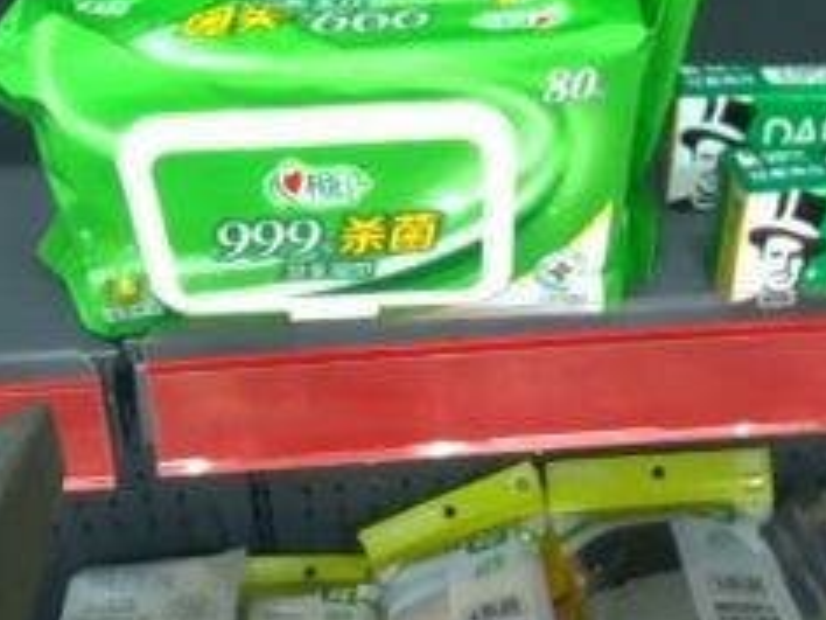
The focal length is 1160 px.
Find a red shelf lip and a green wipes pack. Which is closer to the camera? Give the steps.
Red shelf lip: pixel (750, 376), depth ≈ 40.4 cm
Green wipes pack: pixel (348, 145), depth ≈ 32.9 cm
Comparison: 32.9 < 40.4
Closer to the camera: green wipes pack
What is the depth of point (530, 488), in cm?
80.2
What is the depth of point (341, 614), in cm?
79.2
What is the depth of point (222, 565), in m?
0.82
